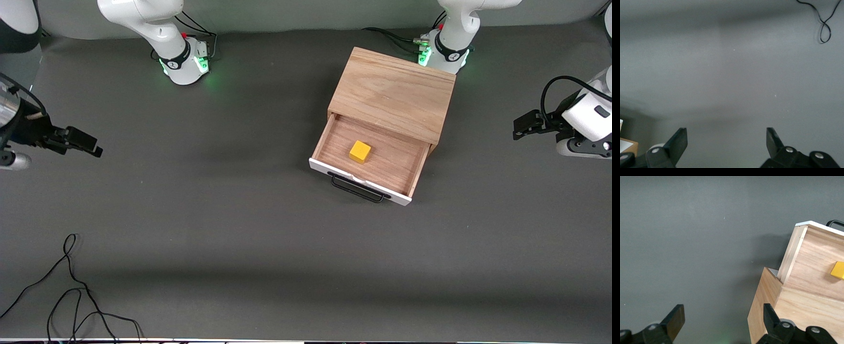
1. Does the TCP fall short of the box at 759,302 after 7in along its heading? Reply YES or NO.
YES.
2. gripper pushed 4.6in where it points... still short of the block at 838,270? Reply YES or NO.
YES.
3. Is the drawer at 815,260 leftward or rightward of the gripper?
right
